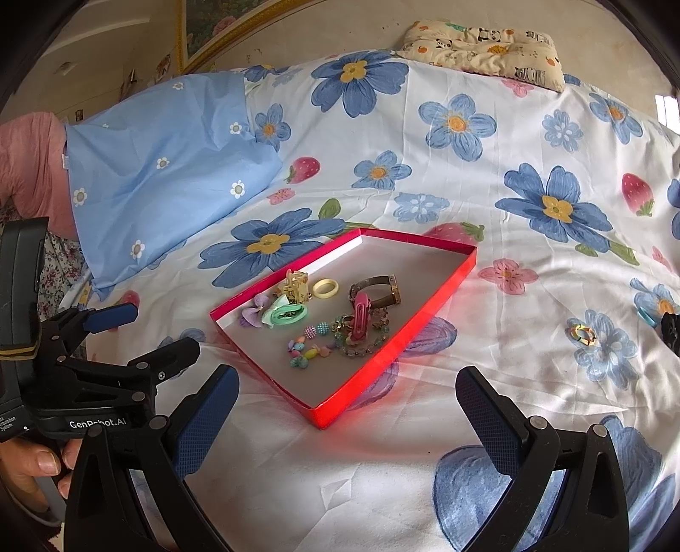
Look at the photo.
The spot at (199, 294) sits 363 mm from the camera.
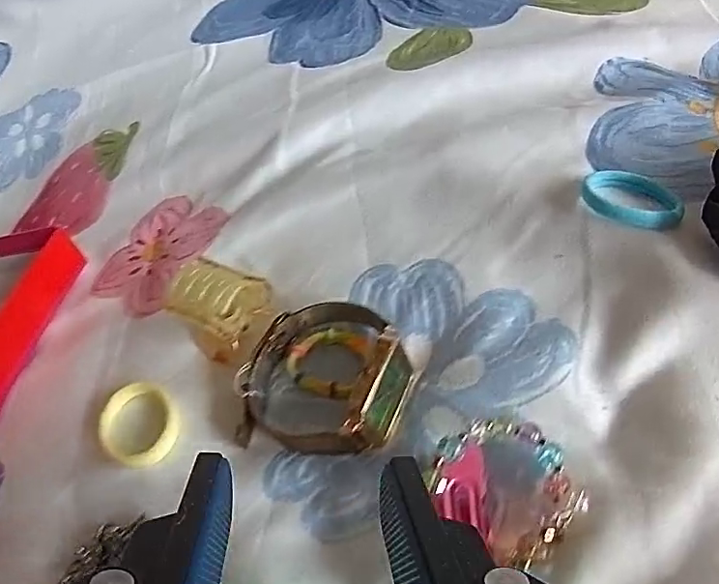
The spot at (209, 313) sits 217 mm from the camera.
